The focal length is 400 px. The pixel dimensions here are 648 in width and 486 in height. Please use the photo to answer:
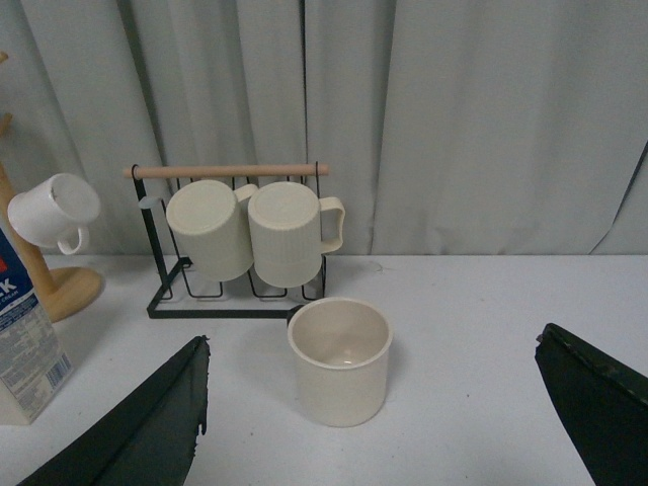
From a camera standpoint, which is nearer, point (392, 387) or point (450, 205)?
point (392, 387)

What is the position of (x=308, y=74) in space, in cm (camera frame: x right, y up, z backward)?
(-1.9, 20.0, -46.4)

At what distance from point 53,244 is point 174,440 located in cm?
50.0

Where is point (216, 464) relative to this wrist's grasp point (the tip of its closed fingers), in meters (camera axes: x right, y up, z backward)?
(-0.101, -0.164, -0.244)

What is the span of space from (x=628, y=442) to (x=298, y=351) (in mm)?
285

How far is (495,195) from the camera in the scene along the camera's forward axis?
1.816ft

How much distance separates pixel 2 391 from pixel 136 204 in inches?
11.65

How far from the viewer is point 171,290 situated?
0.54 m

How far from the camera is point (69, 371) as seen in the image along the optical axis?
433mm

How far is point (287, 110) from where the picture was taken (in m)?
0.49

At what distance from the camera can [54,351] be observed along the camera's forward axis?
16.09 inches

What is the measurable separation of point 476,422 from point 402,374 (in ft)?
0.28

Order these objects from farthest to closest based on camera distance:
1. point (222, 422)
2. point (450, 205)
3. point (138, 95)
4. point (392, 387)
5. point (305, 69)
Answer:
point (450, 205) > point (138, 95) > point (305, 69) > point (392, 387) > point (222, 422)

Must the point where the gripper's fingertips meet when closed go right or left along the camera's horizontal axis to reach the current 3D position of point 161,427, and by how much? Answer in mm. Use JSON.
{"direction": "left", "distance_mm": 38}

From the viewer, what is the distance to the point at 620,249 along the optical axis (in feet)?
1.98

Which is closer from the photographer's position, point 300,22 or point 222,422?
point 222,422

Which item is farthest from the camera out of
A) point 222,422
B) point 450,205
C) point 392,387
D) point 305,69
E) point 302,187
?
point 450,205

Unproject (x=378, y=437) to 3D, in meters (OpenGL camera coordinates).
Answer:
(0.049, -0.172, -0.363)

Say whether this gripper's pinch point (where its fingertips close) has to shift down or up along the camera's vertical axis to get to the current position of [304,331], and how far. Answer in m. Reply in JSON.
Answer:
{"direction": "down", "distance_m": 0.059}

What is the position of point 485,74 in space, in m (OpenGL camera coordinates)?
(0.186, 0.200, -0.462)

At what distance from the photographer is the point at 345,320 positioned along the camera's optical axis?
41.1 cm

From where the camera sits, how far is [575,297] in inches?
20.86

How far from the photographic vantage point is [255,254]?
0.45m

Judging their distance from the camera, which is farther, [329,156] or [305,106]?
[329,156]

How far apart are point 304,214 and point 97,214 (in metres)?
0.28

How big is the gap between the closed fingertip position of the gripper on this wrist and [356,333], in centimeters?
32.2

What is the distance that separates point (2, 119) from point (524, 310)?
69.6 cm
